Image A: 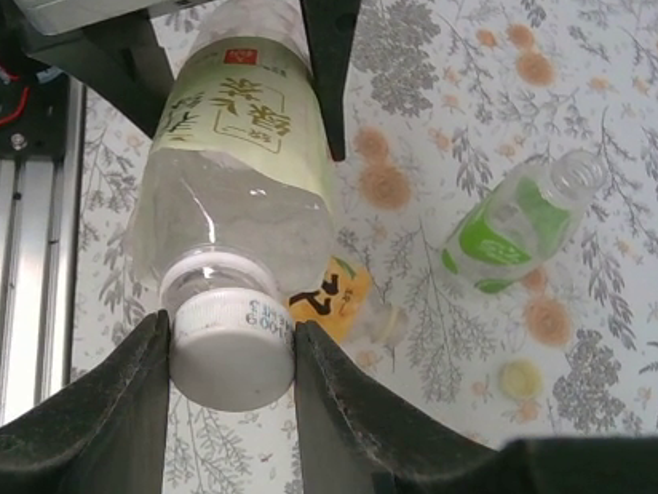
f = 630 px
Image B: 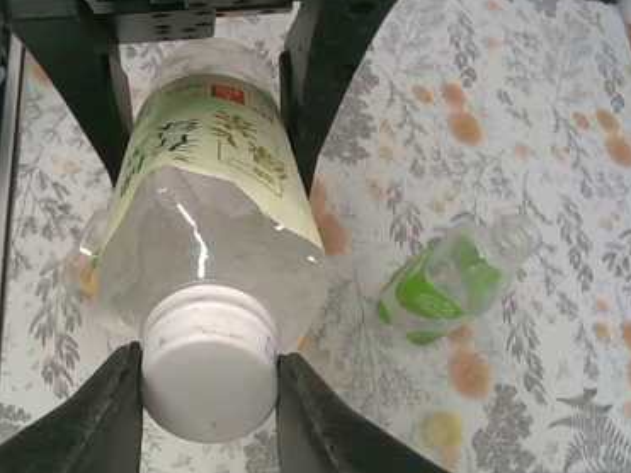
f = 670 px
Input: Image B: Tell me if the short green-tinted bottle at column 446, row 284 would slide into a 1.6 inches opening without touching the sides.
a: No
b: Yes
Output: a: No
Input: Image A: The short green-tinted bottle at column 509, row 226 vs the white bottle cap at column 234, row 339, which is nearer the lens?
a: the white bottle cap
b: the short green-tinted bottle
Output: a: the white bottle cap
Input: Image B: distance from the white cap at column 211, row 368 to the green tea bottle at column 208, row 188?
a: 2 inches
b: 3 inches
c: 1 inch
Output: a: 2 inches
